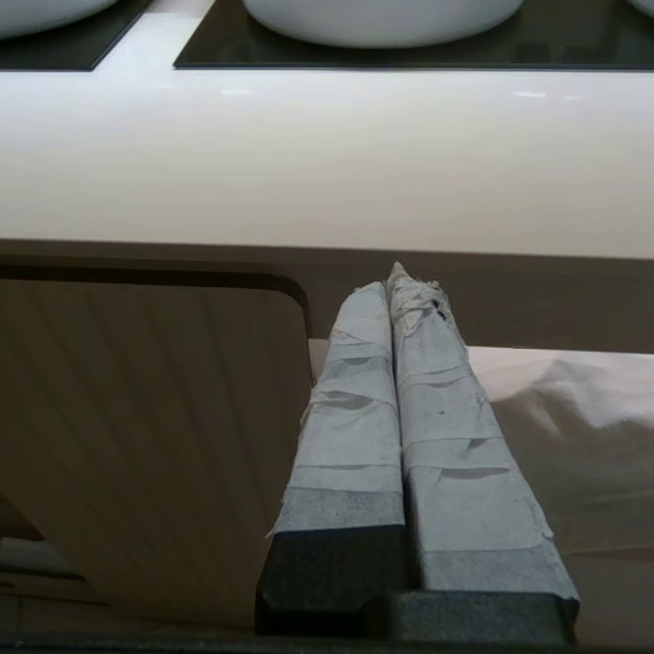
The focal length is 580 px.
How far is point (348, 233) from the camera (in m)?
0.381
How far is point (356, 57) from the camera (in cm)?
57.3
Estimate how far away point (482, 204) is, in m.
0.398
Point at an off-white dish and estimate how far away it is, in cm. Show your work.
Location: (349, 24)
Edges: (262, 24), (499, 24)
Apparent span = 499 − 262 = 237 px
True span ≈ 24.4 cm
Depth = focal length × true span / apparent span = 580 × 24.4 / 237 = 59.7 cm
